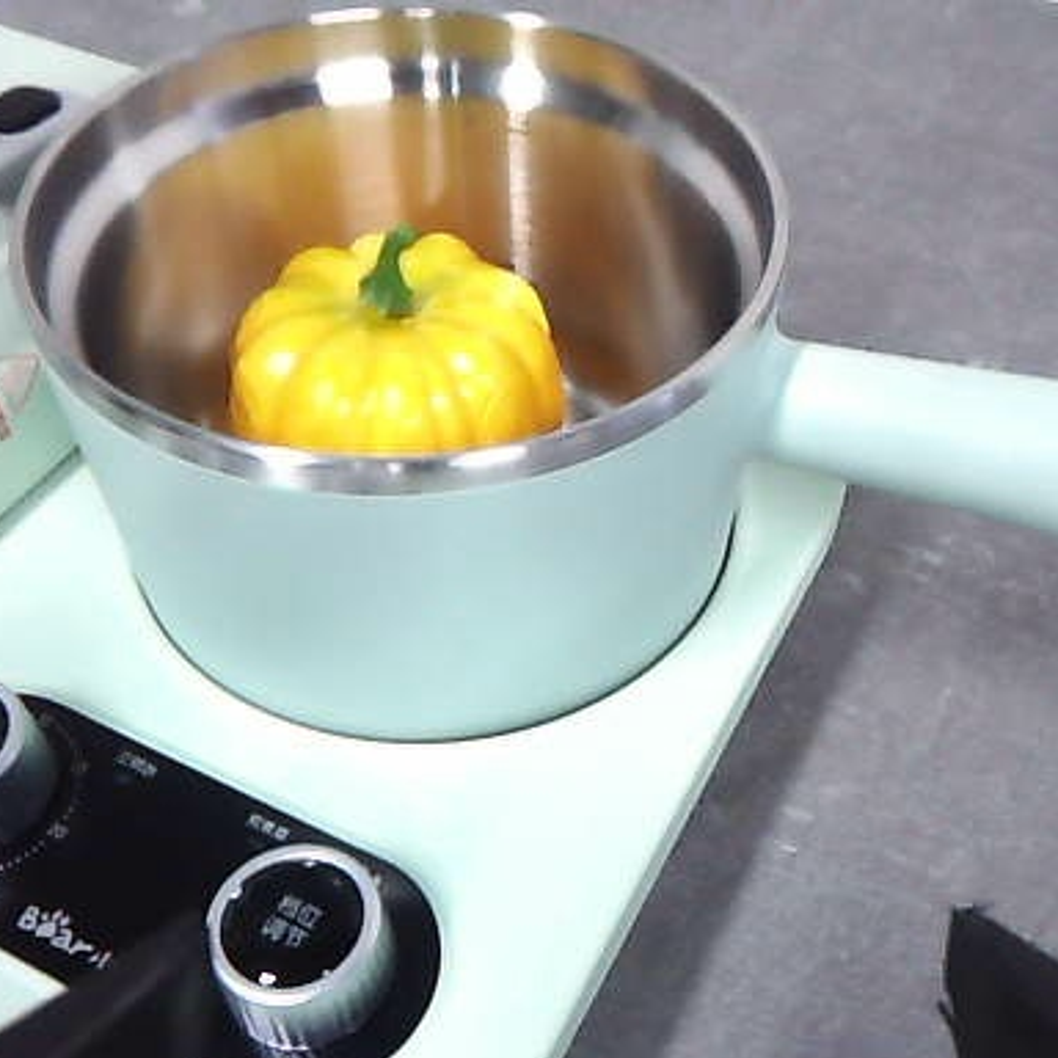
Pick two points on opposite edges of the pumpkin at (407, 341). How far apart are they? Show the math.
Actual size ≈ 7.6 cm
Opposite edges: (232, 341), (555, 341)
Size in the image = 555 - 232 = 323 px
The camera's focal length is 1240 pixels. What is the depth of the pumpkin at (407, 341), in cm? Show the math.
Depth = focal length · actual size / size in the image = 1240 · 7.6 / 323 = 29.2 cm
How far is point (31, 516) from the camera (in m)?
0.32
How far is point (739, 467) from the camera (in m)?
0.27
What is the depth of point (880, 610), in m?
0.38
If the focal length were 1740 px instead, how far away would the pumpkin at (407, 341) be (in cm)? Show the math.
Depth = focal length · actual size / size in the image = 1740 · 7.6 / 323 = 40.9 cm
